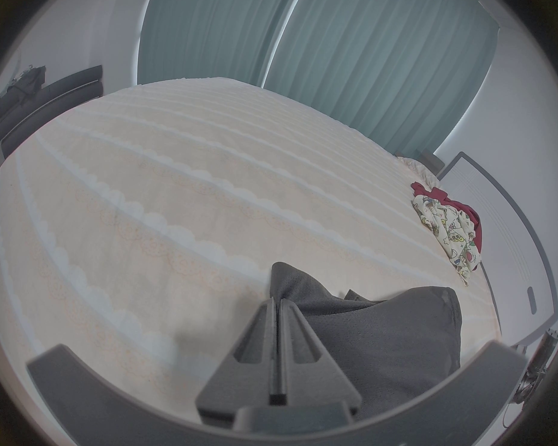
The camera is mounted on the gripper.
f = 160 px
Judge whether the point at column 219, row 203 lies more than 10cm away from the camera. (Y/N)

Y

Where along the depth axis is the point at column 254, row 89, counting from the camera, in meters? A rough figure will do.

Roughly 0.73m

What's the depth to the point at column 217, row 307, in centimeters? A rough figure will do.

Roughly 9cm

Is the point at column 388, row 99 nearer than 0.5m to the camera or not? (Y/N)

N

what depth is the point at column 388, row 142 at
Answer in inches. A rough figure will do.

Roughly 48in

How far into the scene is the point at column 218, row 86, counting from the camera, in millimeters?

Roughly 547mm

